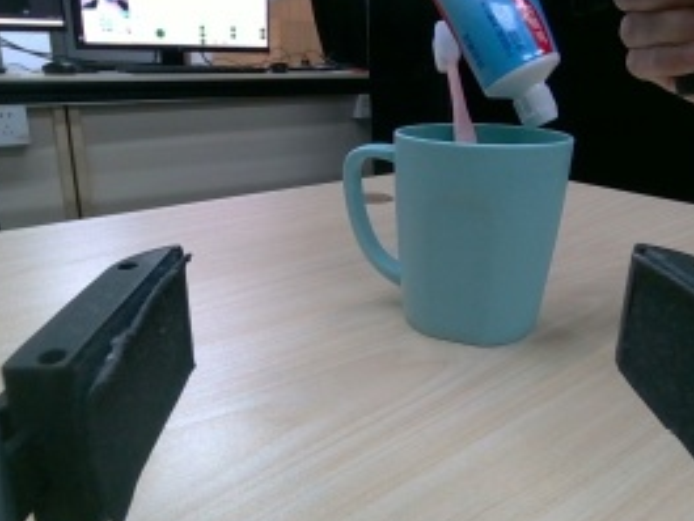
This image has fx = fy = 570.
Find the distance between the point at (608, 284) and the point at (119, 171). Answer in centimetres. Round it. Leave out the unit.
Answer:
135
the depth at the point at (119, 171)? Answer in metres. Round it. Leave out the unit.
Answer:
1.46
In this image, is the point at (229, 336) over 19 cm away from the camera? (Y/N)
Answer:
Y.
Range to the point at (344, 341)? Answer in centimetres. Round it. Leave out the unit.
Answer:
29
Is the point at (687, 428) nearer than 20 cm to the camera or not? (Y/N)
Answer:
Y.
